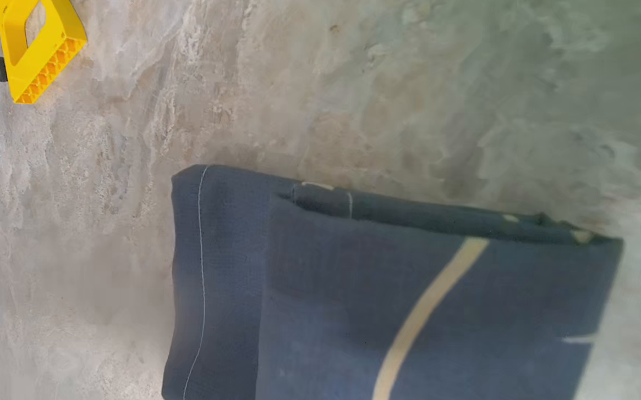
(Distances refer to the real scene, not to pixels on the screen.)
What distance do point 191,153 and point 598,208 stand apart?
0.19 meters

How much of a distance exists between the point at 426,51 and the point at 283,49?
0.07 m

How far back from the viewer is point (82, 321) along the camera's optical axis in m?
0.31

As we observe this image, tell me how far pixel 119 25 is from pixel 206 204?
0.14 m

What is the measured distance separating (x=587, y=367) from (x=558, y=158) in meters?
0.07

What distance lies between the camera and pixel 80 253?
0.973 ft

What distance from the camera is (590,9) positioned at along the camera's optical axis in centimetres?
13.3

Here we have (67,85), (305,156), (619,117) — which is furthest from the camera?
(67,85)

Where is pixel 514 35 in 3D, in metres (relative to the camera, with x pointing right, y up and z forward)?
(0.065, 0.052, 0.142)

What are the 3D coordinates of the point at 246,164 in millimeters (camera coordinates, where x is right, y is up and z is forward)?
(-42, 18, 201)

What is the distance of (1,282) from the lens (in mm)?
393

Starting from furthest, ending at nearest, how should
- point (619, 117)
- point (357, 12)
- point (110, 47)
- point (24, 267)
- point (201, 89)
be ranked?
point (24, 267), point (110, 47), point (201, 89), point (357, 12), point (619, 117)

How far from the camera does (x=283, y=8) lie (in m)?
0.18

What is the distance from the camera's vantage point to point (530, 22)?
13.9cm

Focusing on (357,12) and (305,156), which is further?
(305,156)

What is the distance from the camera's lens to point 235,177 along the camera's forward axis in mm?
185

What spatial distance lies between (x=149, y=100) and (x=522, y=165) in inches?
8.10

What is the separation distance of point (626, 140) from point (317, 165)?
0.11 m

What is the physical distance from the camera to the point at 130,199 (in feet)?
0.83

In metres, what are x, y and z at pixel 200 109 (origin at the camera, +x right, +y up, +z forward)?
(-0.072, 0.049, 0.210)

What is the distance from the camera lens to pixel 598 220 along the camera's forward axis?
140 mm

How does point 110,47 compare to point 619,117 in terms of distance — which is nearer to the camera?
point 619,117

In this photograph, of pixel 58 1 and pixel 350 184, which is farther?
pixel 58 1
